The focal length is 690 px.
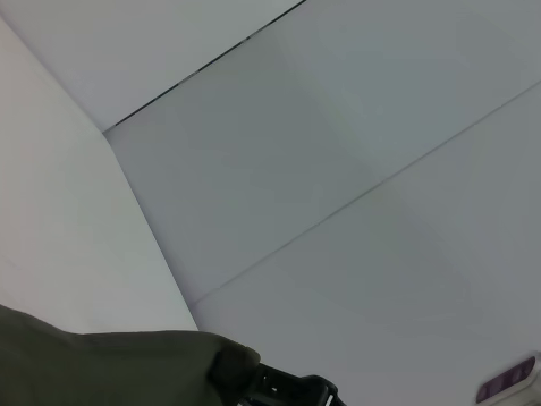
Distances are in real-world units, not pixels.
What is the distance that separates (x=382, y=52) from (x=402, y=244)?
0.354 metres

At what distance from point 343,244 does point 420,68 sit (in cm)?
32.2

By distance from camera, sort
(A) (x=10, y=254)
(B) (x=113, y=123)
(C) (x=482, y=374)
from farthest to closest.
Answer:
1. (B) (x=113, y=123)
2. (C) (x=482, y=374)
3. (A) (x=10, y=254)

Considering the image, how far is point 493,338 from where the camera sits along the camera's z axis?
33.52 inches

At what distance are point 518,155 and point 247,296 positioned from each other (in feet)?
1.371

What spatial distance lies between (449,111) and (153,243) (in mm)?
483

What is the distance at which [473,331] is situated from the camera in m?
0.862

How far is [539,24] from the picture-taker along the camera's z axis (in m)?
1.074

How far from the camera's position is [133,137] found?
3.925ft

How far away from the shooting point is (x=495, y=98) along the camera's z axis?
1.028m

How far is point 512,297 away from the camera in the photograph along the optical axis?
0.869 m

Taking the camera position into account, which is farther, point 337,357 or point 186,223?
point 186,223

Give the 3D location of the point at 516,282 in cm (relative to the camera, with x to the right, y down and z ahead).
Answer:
(30.2, 9.9, 87.8)

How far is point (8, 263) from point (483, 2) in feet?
2.986

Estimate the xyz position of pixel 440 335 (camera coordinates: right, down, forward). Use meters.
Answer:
(0.209, 0.163, 0.872)

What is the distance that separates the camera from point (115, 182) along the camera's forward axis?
105.3 centimetres

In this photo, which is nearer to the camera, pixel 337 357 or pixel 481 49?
pixel 337 357

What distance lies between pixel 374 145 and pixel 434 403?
38.5 centimetres

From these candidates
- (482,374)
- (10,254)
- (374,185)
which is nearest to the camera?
(10,254)

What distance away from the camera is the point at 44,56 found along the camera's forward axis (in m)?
1.059

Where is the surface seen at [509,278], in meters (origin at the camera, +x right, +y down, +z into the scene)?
(0.296, 0.094, 0.883)

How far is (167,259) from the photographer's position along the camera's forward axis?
3.457 ft
